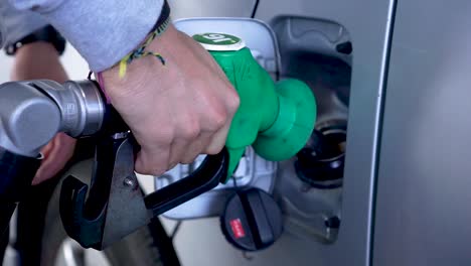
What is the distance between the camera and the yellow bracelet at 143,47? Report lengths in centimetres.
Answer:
Around 86.8 cm
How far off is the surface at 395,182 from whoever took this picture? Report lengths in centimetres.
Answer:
Around 93.9 cm
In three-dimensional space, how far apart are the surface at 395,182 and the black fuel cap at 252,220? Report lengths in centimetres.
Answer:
Around 22.6 cm
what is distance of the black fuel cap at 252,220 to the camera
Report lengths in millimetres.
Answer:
Around 1110 mm
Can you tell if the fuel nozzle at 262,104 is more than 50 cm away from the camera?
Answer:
Yes
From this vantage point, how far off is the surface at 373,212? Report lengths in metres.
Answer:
Around 0.969 m
